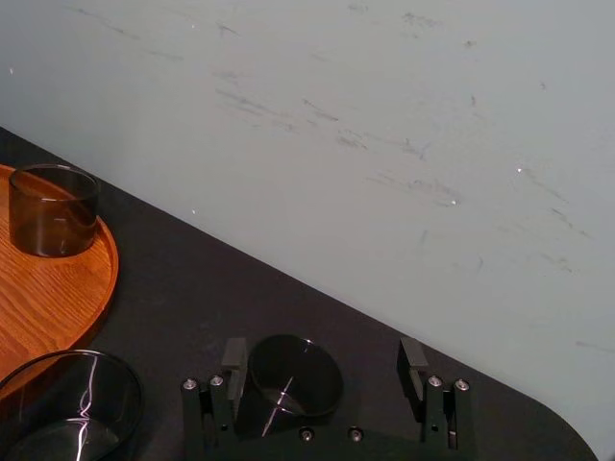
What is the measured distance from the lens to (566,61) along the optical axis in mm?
318

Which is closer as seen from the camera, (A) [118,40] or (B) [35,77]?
(A) [118,40]

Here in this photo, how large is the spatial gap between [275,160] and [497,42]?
0.238 m

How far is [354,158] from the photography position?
39.5 centimetres

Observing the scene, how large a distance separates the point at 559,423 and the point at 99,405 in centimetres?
44.4

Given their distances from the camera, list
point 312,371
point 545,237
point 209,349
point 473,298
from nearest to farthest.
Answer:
1. point 312,371
2. point 209,349
3. point 545,237
4. point 473,298

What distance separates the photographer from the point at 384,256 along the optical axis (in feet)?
1.381

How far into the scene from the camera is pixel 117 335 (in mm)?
291

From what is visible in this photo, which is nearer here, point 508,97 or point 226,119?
point 508,97

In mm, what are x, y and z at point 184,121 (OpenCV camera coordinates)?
(-146, -134, 438)

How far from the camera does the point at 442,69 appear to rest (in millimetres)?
345

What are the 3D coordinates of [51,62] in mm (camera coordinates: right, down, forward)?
(-321, -216, 466)

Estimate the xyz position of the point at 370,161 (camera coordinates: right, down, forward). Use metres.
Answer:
(0.063, -0.077, 0.391)

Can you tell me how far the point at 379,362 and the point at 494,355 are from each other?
5.81 inches

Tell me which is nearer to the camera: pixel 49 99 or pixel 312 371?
pixel 312 371

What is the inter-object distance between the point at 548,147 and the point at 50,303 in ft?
1.450

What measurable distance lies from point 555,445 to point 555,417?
4.6 cm

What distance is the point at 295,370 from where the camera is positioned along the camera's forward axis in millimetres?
282

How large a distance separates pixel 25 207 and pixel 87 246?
0.061m

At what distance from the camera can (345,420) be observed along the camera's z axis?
0.984 feet

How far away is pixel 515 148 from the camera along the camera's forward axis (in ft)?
1.147

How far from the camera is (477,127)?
0.353m

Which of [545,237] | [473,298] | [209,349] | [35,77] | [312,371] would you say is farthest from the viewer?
[35,77]
